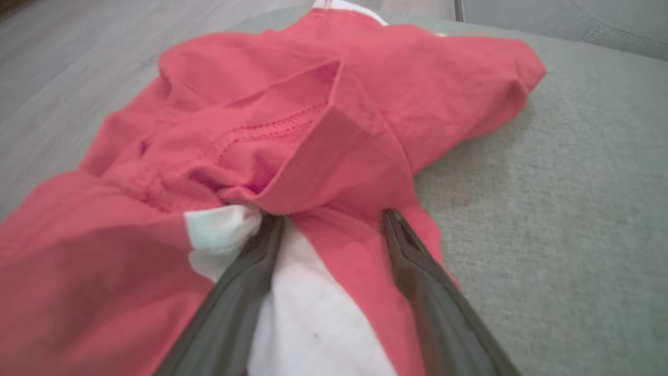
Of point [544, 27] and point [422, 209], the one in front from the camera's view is point [422, 209].
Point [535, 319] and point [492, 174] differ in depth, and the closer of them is point [535, 319].
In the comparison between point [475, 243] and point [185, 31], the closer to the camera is point [475, 243].
